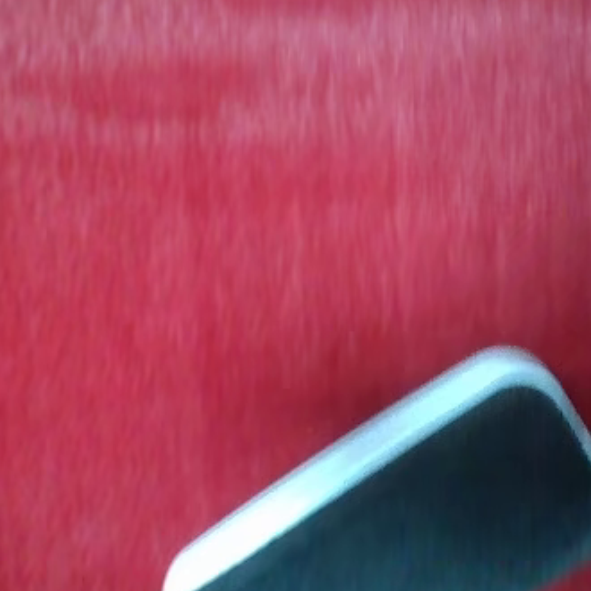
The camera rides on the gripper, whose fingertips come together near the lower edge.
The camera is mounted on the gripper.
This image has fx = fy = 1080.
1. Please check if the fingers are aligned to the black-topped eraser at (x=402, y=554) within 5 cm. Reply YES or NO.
NO
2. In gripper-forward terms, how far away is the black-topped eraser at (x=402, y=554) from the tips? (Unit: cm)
14.2
